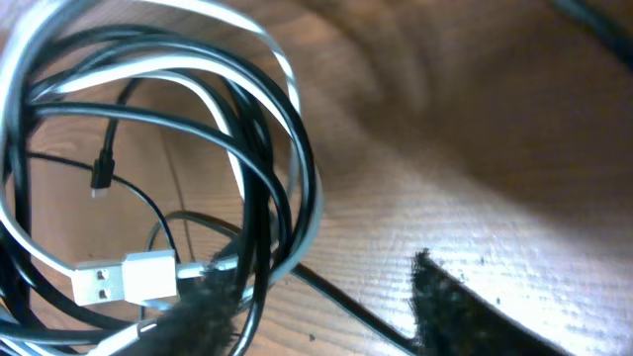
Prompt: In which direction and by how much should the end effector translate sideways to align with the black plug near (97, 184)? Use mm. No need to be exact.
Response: left 118

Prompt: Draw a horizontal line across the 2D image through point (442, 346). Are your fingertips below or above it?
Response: above

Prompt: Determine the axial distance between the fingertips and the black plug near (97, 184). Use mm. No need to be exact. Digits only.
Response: 84

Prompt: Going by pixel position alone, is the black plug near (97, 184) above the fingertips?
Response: yes

